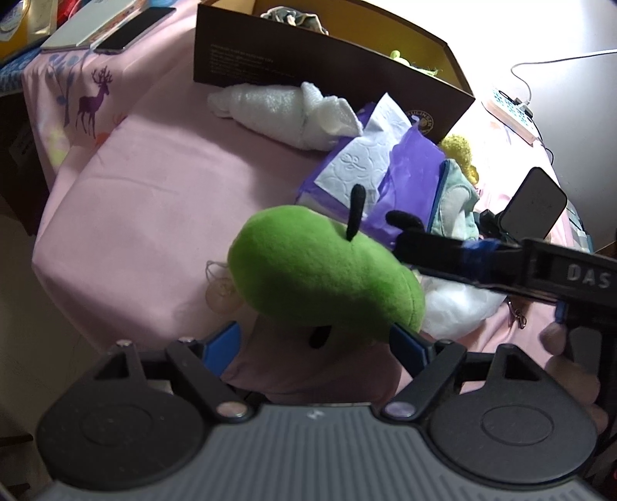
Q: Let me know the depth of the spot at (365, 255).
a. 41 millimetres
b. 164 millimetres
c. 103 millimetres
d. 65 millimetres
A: b
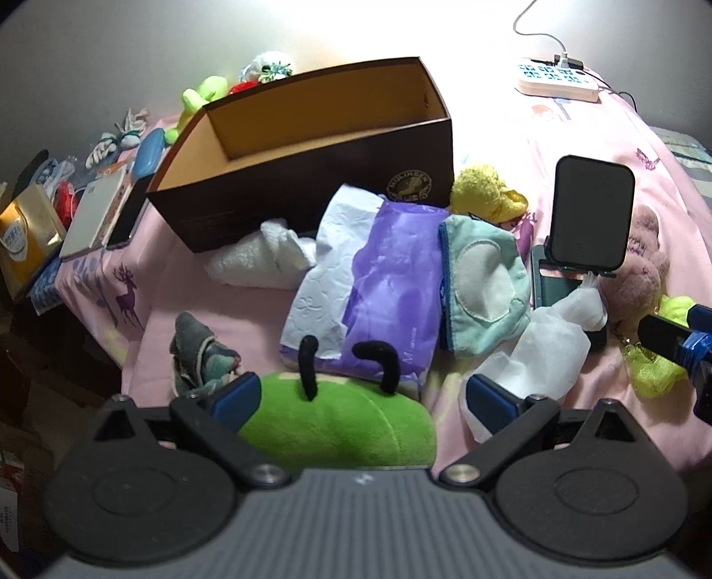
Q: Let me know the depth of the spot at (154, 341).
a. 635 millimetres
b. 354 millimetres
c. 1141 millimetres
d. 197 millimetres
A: b
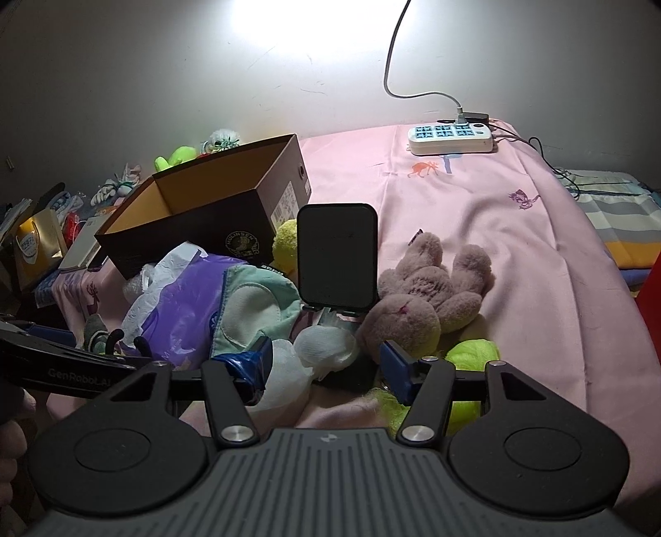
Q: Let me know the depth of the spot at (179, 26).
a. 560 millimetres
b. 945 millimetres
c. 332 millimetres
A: a
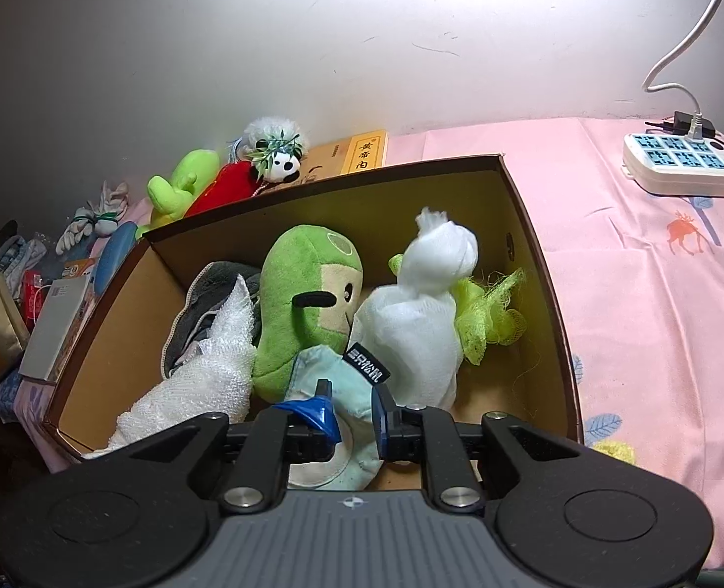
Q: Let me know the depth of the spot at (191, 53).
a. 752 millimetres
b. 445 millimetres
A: b
